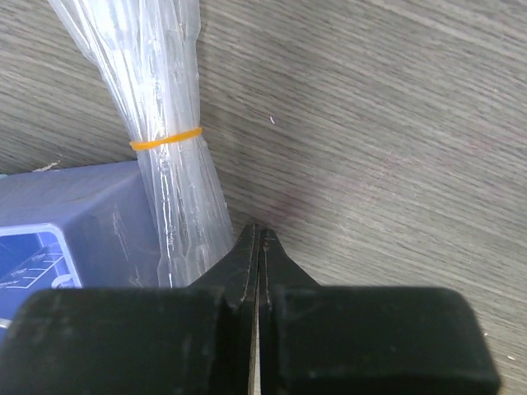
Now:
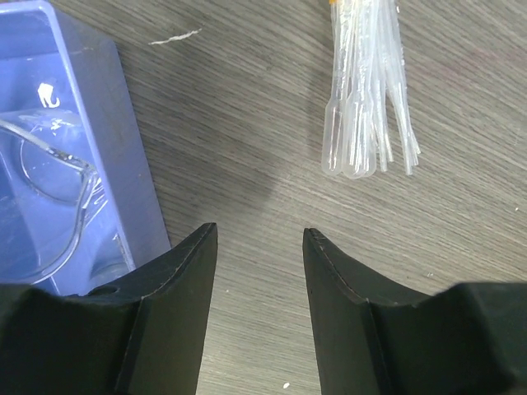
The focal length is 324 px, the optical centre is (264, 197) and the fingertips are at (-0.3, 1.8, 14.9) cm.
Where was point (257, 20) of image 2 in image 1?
[113, 148]
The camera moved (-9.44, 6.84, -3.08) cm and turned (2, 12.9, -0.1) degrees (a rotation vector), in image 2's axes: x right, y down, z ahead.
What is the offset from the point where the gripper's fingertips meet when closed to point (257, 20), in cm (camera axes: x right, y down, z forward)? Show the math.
Same point in image 1: (113, 148)
Lens distortion: small
Without the rotation = (113, 148) rotated by (-2, -12.9, 0.1) degrees = (13, 153)
Parallax in x = 13 - 257 = -244 px
Pixels from centre = 13 - 264 = -251 px
Depth = (focal length * move right - pixels from centre * move ahead) / parallax = (324 * (-9.44) - (-251) * (-3.08)) / (-244) = (-3058.56 - 773.08) / (-244) = -3831.64 / (-244) = 15.7 cm
Right of the camera = (x - centre x) * depth / focal length = (257 - 264) * 15.7 / 324 = -0.3 cm
Down from the camera = (y - centre y) * depth / focal length = (20 - 197) * 15.7 / 324 = -8.6 cm
From the fingertips = (right, down, depth) - fingertips = (-0.3, -8.6, 15.7) - (-0.3, 1.8, 14.9) = (0.0, -10.4, 0.8) cm
Is that point where the fingertips would close? no
